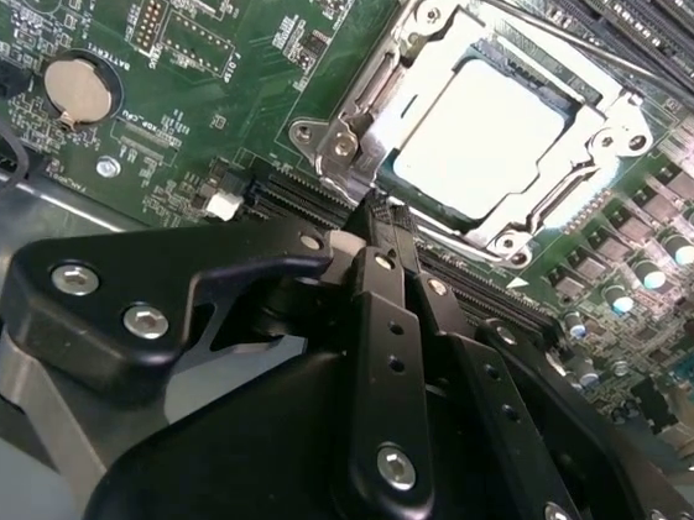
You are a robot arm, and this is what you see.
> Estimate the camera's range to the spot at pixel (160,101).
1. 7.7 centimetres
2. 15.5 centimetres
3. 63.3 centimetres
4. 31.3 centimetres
2
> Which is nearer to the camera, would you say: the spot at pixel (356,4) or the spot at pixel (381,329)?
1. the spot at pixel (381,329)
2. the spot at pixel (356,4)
1
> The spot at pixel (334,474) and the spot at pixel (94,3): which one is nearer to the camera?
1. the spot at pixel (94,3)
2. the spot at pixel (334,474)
2
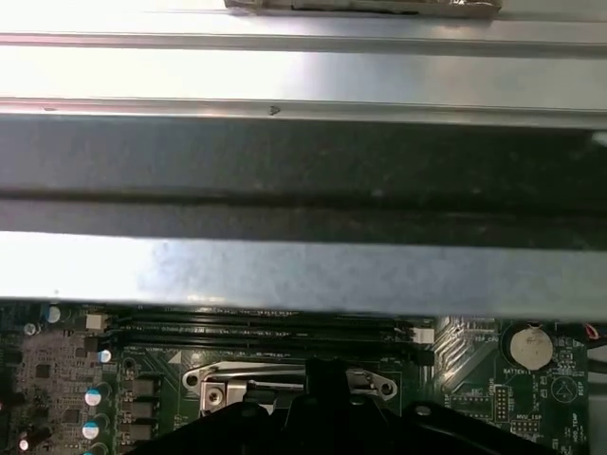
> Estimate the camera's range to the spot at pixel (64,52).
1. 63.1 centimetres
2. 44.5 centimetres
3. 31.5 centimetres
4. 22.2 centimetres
4
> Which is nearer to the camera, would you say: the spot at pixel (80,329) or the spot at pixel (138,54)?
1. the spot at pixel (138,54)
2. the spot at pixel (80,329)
2
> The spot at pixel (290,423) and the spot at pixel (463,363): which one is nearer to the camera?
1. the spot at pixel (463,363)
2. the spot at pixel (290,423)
2
